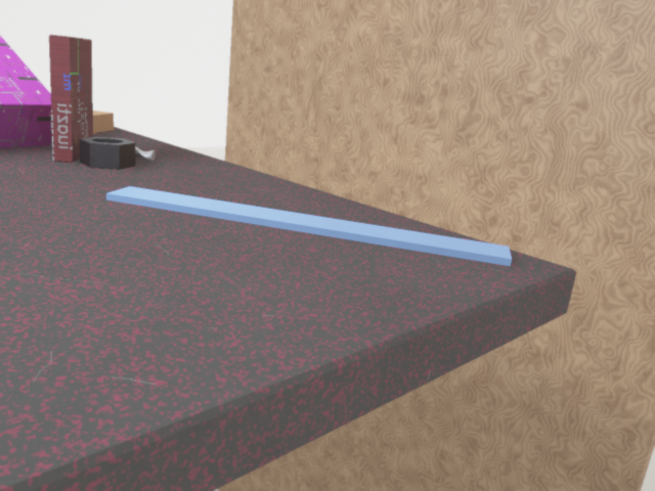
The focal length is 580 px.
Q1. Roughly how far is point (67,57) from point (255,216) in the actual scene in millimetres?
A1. 230 mm

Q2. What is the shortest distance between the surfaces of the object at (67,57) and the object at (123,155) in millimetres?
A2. 5 mm

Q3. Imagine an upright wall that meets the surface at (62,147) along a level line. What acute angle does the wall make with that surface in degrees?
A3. 0 deg

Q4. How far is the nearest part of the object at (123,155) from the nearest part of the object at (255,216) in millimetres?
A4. 83 mm

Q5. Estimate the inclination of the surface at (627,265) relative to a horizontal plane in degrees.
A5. 90 deg

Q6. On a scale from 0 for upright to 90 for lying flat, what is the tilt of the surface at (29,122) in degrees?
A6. 28 deg

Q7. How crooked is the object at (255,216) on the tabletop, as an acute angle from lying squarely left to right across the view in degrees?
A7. 13 deg

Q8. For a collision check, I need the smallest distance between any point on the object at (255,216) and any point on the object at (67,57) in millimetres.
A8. 112 mm

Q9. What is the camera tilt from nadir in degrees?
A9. 73 deg

